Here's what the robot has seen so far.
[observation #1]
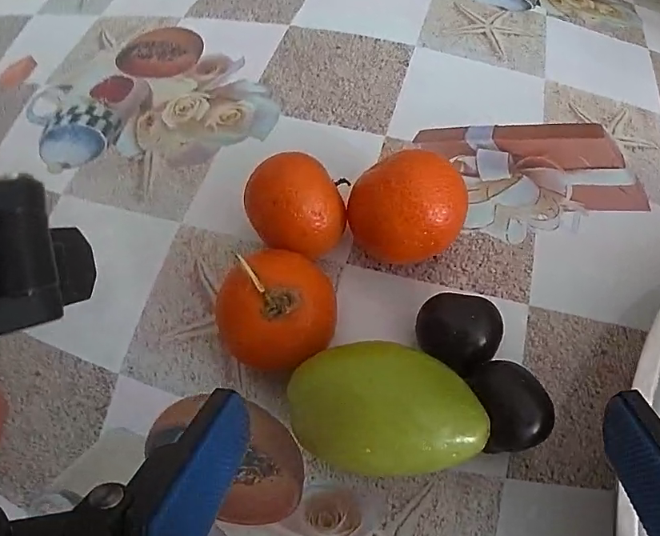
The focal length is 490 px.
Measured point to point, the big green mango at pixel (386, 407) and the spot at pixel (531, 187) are 11.4 centimeters apart.
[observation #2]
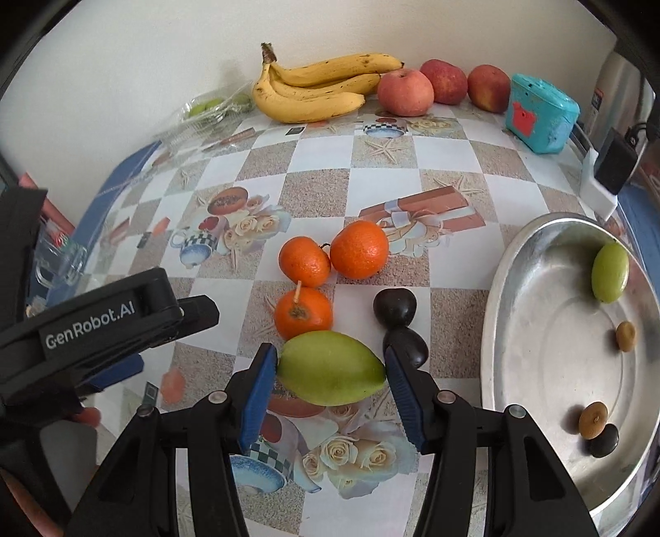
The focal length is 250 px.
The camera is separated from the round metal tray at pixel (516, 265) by 12.7 centimeters.
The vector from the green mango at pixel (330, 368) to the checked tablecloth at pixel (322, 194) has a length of 16.2 centimeters.
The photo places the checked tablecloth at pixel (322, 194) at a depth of 21.9 centimeters.
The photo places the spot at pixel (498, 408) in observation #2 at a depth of 11.2 centimeters.
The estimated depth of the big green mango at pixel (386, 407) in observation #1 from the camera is 11.5 centimeters.
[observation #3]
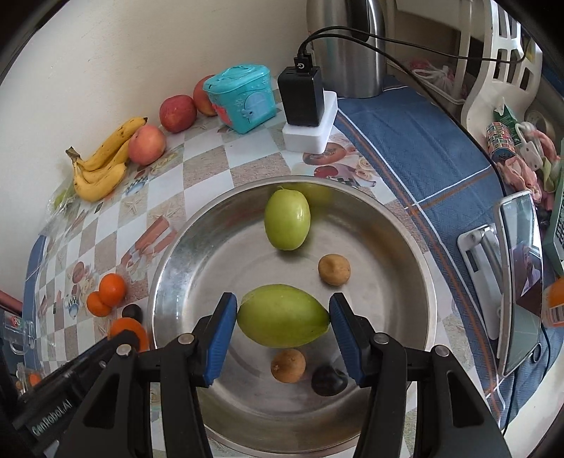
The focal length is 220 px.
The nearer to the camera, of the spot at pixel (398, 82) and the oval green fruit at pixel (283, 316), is the oval green fruit at pixel (283, 316).
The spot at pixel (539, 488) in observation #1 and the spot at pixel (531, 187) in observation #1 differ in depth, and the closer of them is the spot at pixel (539, 488) in observation #1.
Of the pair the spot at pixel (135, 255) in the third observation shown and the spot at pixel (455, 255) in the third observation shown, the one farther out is the spot at pixel (135, 255) in the third observation shown.
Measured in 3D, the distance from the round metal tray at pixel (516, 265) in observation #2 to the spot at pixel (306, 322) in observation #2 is 13.5 centimeters.
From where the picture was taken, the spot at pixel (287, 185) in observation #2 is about 23.4 centimeters away.
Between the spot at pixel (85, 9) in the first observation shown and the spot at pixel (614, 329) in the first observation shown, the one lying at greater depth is the spot at pixel (85, 9) in the first observation shown.
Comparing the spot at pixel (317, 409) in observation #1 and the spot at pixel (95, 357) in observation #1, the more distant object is the spot at pixel (95, 357) in observation #1.
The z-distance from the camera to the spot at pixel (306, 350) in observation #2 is 11.1 centimeters.
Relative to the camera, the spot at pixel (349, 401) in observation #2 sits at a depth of 11.1 centimeters.
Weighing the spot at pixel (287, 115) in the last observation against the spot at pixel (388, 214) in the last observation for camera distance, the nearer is the spot at pixel (388, 214) in the last observation.
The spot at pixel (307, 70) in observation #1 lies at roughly 21.6 centimeters from the camera.
